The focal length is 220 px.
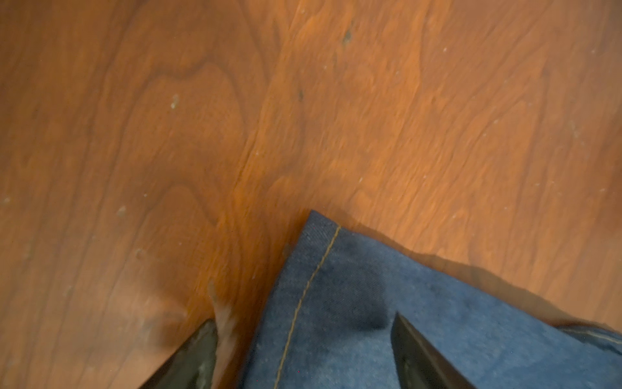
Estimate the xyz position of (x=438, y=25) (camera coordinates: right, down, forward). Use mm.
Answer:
(63, -78, 104)

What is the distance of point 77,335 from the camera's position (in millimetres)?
81

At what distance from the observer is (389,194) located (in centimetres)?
11.0

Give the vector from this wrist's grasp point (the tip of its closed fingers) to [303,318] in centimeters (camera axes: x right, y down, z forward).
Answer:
(-0.1, 0.1, 0.7)

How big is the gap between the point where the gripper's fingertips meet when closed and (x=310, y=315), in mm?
8

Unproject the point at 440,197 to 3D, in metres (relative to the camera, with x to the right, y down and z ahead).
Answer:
(0.073, -0.002, 0.119)

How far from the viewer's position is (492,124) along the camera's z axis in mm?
122

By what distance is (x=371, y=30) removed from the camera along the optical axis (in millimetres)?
96

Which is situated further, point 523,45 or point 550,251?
point 550,251

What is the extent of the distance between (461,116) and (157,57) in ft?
0.459

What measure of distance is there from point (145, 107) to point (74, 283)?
65 mm

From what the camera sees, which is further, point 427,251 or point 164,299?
point 427,251

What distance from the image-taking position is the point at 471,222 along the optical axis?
0.419 feet

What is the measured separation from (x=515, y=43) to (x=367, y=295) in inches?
5.88

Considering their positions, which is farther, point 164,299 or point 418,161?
point 418,161

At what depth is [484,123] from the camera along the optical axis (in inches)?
4.73

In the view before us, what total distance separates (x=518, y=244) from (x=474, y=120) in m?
0.085

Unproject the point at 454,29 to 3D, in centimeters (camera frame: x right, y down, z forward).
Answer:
(7.3, -7.9, 10.7)

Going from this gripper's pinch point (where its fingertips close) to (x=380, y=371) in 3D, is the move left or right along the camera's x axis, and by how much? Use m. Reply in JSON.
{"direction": "right", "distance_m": 0.039}

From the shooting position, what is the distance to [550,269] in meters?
0.155

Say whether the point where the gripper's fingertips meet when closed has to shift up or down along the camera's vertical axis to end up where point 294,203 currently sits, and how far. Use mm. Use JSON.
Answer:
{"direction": "up", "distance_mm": 49}

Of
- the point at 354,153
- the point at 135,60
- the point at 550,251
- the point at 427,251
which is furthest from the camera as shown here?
the point at 550,251

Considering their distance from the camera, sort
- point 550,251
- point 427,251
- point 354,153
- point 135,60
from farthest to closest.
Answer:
1. point 550,251
2. point 427,251
3. point 354,153
4. point 135,60

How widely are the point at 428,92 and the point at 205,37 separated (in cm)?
10.2

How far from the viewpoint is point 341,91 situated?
96 millimetres

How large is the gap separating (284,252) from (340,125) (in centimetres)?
5.9

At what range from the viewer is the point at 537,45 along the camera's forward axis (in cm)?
12.3
